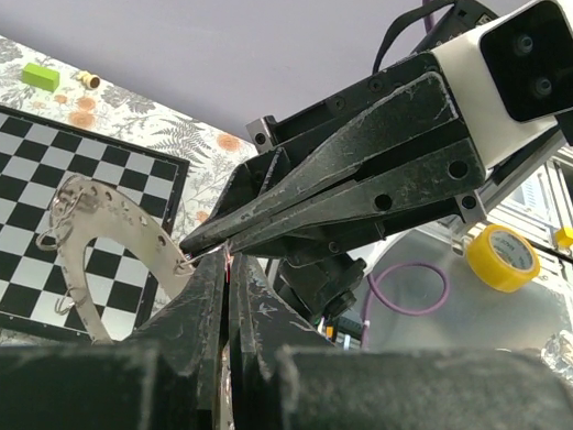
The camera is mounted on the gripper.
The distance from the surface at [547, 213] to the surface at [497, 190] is 0.295 m.
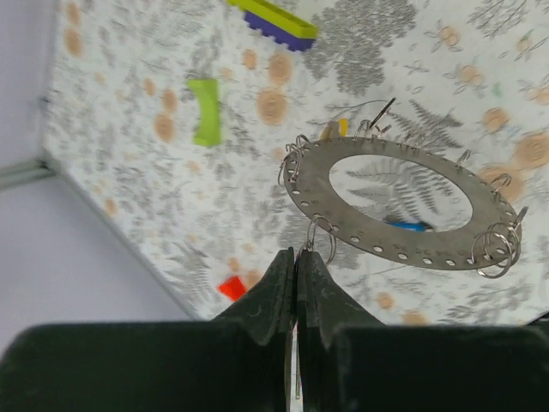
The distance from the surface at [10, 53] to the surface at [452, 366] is 0.743 m.
